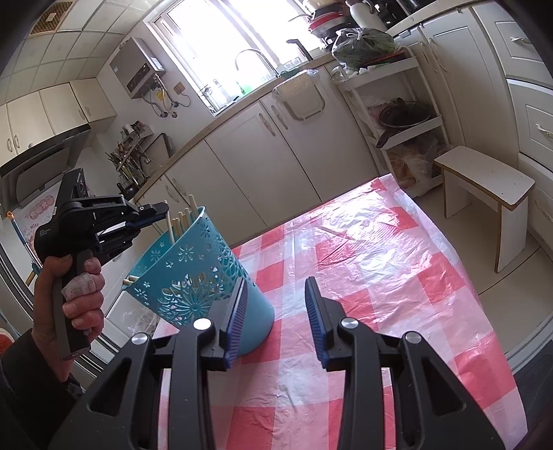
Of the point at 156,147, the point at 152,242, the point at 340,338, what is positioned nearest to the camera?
the point at 340,338

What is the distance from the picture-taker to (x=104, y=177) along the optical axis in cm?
151.6

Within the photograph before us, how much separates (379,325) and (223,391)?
190mm

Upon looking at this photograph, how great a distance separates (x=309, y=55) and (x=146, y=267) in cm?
150.0

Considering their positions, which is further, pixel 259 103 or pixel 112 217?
pixel 259 103

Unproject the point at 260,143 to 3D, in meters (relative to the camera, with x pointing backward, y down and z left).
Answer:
(-1.030, -0.455, 0.084)

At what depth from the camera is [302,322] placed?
0.227m

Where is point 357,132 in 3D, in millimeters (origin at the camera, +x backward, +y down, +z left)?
(-929, -496, -409)

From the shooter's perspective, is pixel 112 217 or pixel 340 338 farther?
pixel 112 217

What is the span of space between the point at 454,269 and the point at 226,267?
22.9cm

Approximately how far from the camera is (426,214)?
0.740m

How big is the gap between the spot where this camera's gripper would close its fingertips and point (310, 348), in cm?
11.0

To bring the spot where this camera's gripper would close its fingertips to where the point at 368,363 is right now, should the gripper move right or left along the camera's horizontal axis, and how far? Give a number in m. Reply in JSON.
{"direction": "right", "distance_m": 0.026}

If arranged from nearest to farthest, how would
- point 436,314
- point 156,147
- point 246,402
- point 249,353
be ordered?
1. point 436,314
2. point 246,402
3. point 249,353
4. point 156,147

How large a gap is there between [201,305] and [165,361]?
12.7 centimetres

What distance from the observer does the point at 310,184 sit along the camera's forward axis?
113.0cm

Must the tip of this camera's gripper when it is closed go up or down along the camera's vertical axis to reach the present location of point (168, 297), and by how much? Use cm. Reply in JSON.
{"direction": "down", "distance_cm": 2.2}

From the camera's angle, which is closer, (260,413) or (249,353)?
(260,413)

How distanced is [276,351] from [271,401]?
2.37 inches

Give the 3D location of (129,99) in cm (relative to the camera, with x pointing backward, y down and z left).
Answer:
(-130.7, -121.3, 134.4)

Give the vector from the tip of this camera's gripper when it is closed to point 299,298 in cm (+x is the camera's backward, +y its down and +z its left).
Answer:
(-13.1, 4.8, -2.9)

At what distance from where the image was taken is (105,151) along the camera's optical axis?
4.831 feet

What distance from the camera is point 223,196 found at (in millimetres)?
1226

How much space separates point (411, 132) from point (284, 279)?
0.801 m

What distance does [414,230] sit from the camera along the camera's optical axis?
22.4 centimetres

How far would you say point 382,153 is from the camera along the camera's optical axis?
0.764m

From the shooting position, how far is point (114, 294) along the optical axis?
931 millimetres
